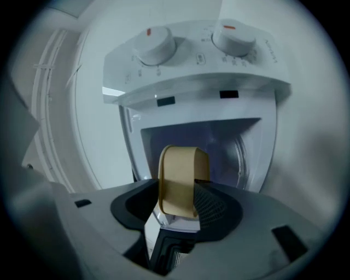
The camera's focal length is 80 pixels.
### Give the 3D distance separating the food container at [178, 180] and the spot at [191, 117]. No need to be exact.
8 centimetres

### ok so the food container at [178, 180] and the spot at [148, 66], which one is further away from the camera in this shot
The food container at [178, 180]

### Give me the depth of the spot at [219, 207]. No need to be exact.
5 centimetres

